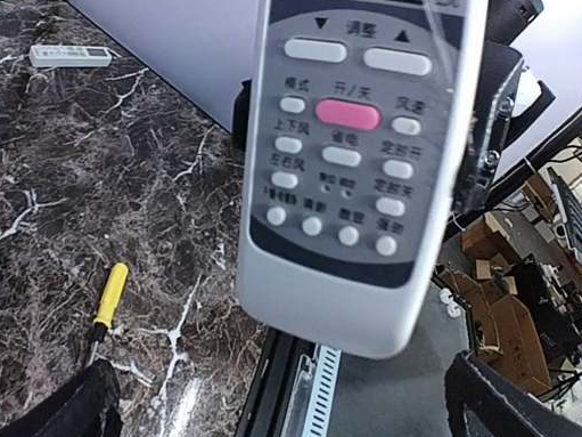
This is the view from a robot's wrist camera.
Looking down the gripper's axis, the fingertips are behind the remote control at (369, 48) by 0.02m.
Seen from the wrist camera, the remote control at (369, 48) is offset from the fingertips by 0.02m to the right.
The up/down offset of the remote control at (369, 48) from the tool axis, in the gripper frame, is 0.08m up.
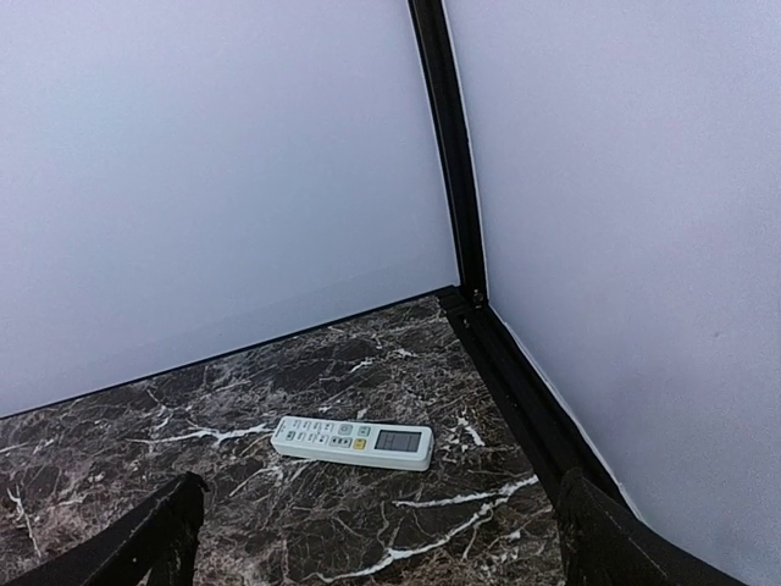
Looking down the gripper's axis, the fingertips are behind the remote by 0.20m.
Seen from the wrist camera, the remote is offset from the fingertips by 0.03m to the left.
